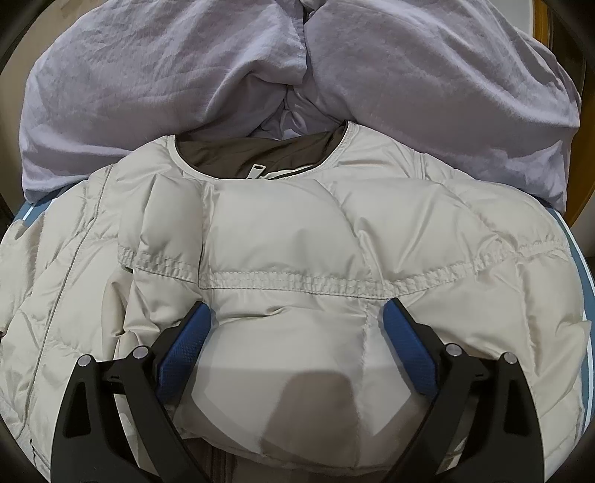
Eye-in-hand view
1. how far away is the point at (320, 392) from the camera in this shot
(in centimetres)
around 8 cm
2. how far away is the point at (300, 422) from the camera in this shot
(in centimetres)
around 7 cm
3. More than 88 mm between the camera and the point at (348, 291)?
yep
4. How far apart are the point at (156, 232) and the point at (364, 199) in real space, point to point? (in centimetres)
around 12 cm
